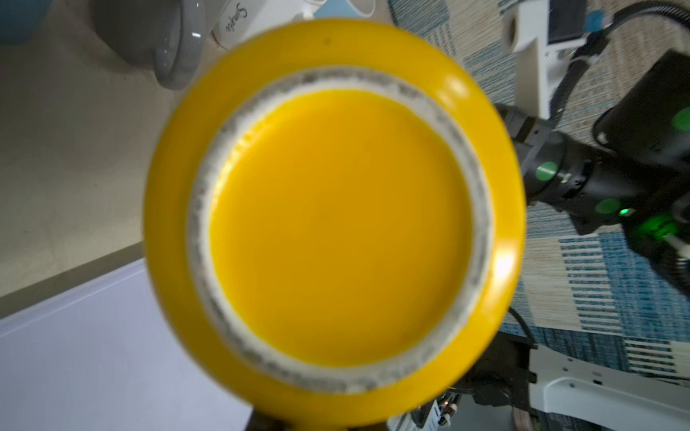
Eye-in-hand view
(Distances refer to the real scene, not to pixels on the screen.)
**Question:** Based on this photo, what's the distance between pixel (34, 39) and pixel (522, 130)?
**Answer:** about 13.9 in

**Question:** For pixel (98, 400) and pixel (628, 380), which is farther from the camera?
**Answer:** pixel (628, 380)

**Question:** Which is closer to where the photo was taken from, pixel (34, 39) or pixel (648, 428)?
**Answer:** pixel (34, 39)

